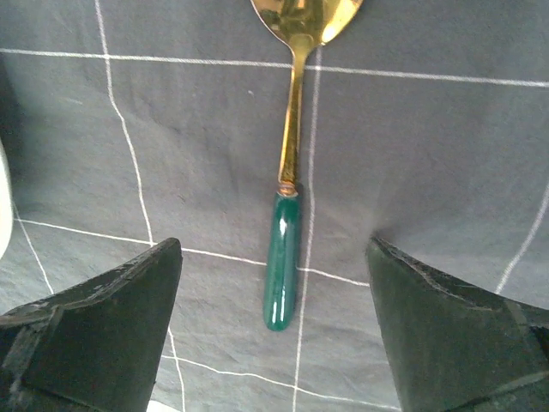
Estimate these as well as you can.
Tell me the width of the green handle at <280, 287> in the real world. [metres] Reply in plain English.
0.014 m

Compare the depth of the spoon at <304, 25> and the green handle at <280, 287>. Which is farther? Reply in plain English.
The green handle is further away.

